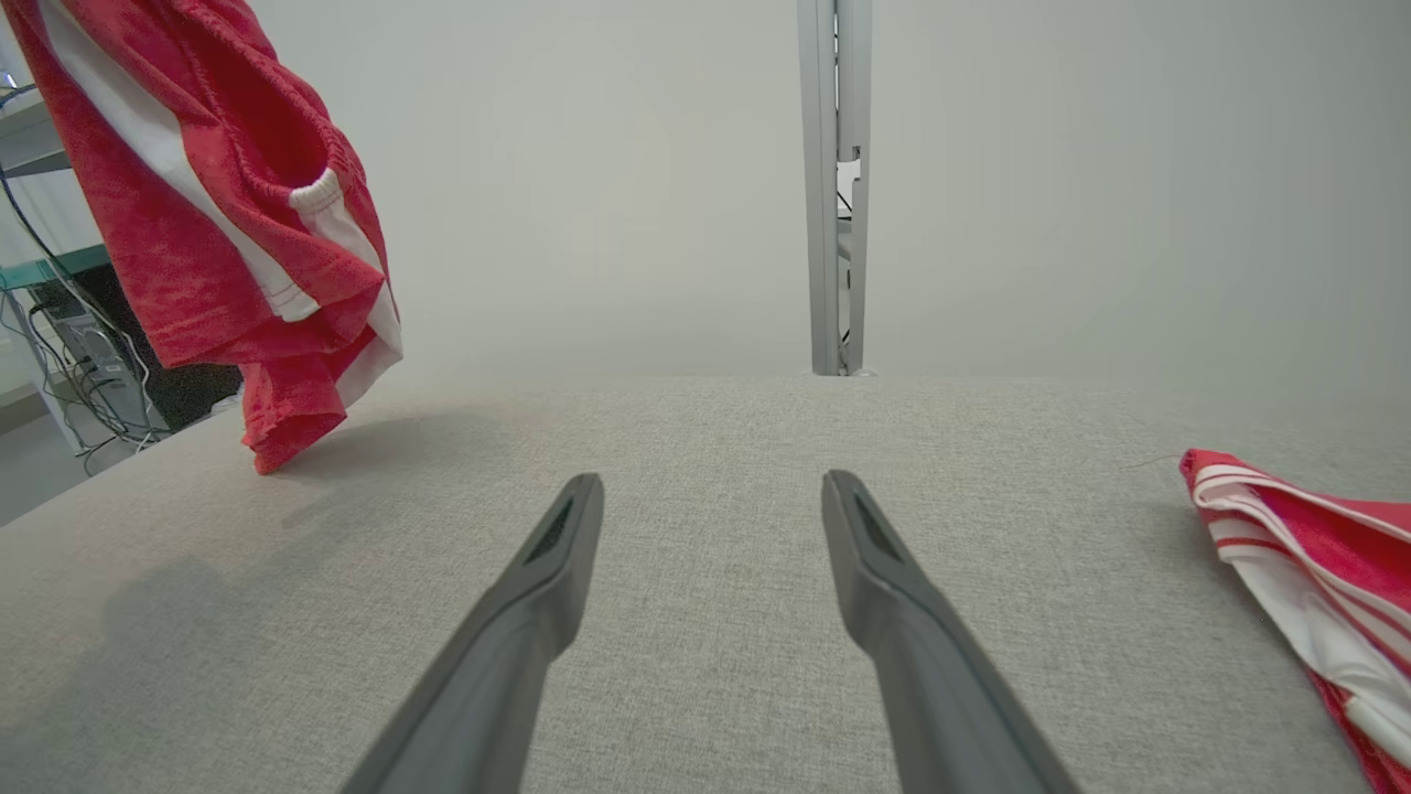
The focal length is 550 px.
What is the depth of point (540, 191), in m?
0.69
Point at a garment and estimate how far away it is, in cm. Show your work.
Position in the image: (217, 169)
Endpoints: (107, 248), (349, 144)
Apparent span = sqrt((349 - 107)^2 + (248 - 144)^2) = 263 px
Real span: about 12.2 cm
Distance from the camera = focal length * real span / apparent span = 550 * 12.2 / 263 = 25.5 cm
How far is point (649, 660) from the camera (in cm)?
20.8
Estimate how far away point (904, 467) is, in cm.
29.5
